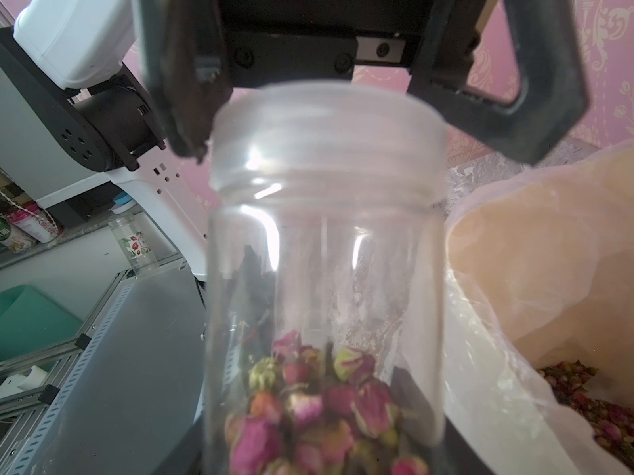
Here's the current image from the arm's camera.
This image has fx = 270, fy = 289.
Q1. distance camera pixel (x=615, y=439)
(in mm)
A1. 238 mm

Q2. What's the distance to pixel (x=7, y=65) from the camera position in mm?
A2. 233 mm

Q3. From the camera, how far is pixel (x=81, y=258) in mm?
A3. 911 mm

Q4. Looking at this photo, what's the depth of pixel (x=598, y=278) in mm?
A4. 190 mm

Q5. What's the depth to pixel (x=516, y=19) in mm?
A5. 60 mm

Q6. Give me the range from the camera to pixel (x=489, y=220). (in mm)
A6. 168 mm

